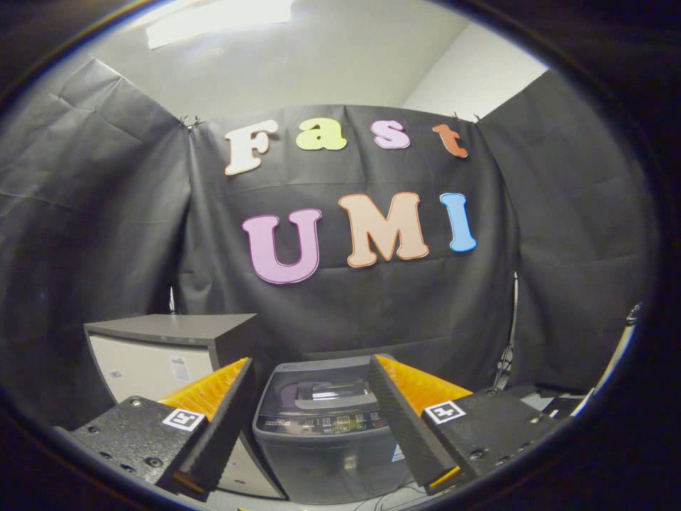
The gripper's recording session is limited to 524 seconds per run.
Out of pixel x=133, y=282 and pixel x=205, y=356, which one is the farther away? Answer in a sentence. Of the pair pixel x=133, y=282 and pixel x=205, y=356, the one farther out is pixel x=133, y=282.
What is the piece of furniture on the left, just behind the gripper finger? It's a low cabinet with a grey top and a pale front.
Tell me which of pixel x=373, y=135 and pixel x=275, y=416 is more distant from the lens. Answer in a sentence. Measured from the camera, the farther of pixel x=373, y=135 and pixel x=275, y=416 is pixel x=373, y=135.
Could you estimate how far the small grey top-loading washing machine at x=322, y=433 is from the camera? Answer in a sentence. The camera sees the small grey top-loading washing machine at x=322, y=433 at a depth of 0.303m.
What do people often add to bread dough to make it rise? Yeast.
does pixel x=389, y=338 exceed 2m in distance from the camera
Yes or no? no
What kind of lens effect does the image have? A wide fisheye look with dark, rounded edges.
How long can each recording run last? 524 seconds.
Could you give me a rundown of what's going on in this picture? A two-fingered gripper with orange inner parts reaches into a space hung with black fabric. A dark top-loading washing machine sits between the fingers, with a cabinet to its left. Colourful letters on the backdrop spell out "Fast UMI".
